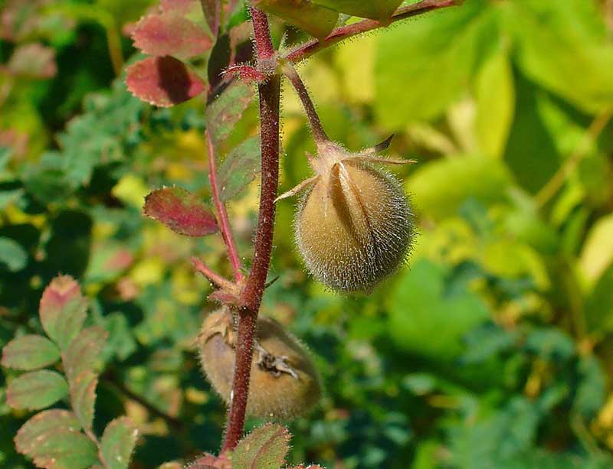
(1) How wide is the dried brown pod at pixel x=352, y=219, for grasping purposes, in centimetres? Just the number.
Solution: 1.6
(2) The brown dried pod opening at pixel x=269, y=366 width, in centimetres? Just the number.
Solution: 1.4
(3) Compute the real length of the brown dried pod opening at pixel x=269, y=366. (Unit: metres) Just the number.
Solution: 0.021
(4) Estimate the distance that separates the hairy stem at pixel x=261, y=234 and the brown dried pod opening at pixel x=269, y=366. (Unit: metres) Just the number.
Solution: 0.028
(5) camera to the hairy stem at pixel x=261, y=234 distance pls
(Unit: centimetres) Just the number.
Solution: 15.3
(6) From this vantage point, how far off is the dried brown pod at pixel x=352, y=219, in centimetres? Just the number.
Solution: 15.6
